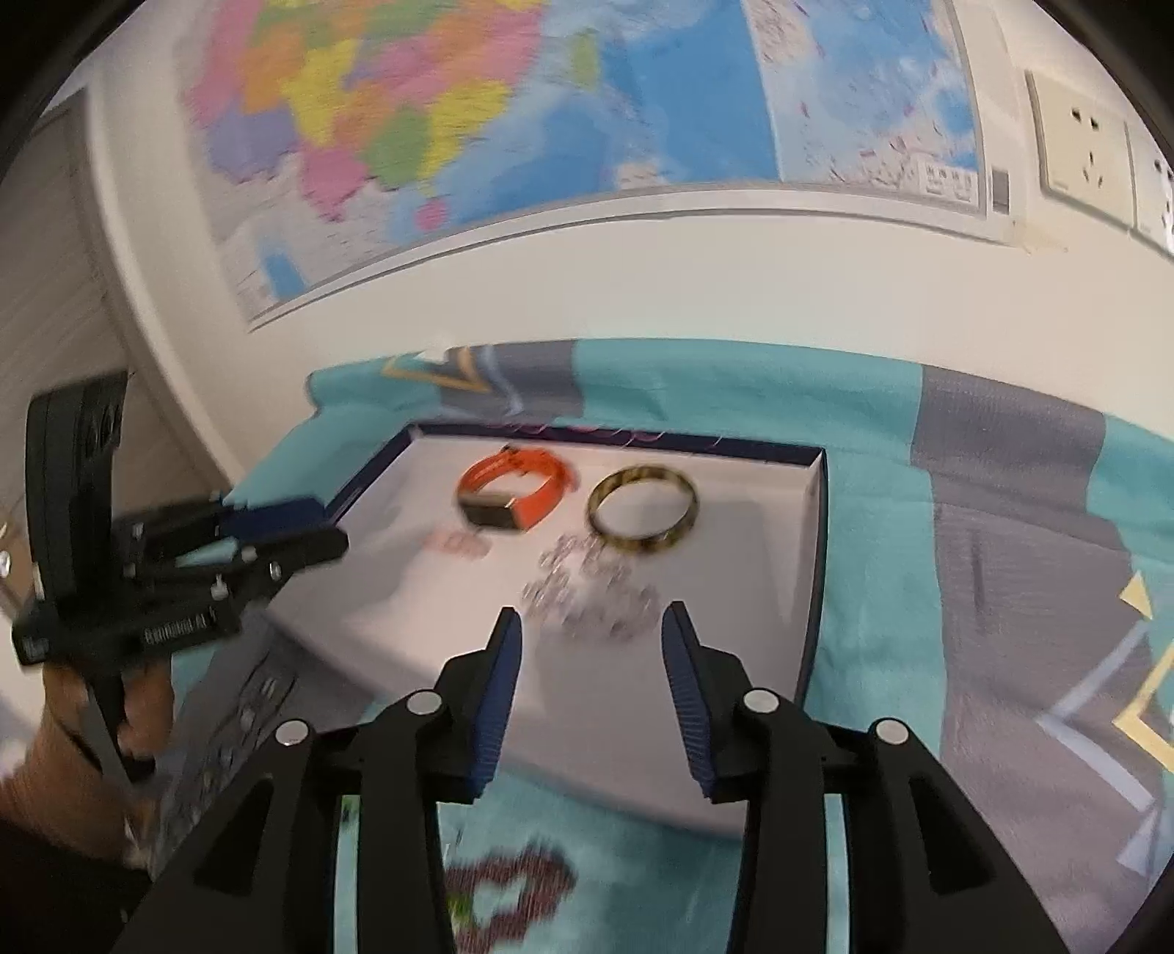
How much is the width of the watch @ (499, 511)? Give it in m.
0.066
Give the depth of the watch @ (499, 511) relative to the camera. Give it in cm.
24.7
